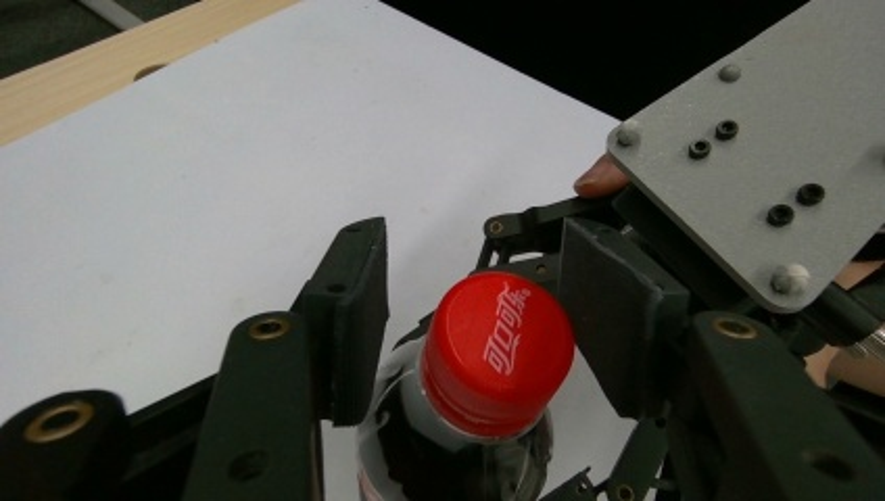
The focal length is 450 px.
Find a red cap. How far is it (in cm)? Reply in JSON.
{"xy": [497, 347], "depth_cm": 10.3}
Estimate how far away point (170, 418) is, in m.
0.07
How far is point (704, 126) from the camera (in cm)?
11.2
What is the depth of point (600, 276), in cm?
9.0
